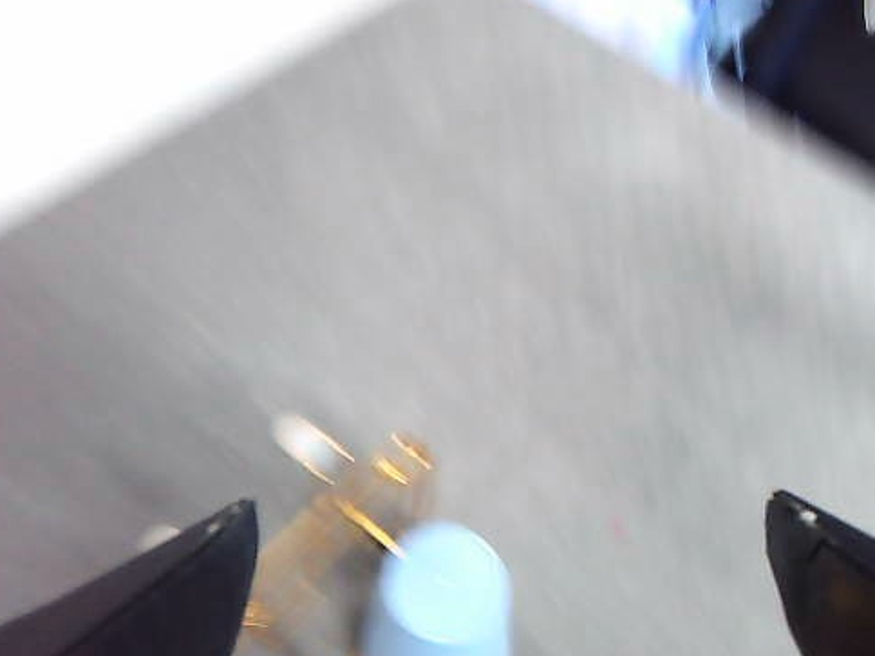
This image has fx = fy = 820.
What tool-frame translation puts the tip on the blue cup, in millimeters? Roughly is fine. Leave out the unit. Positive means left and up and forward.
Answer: 35, -177, 193
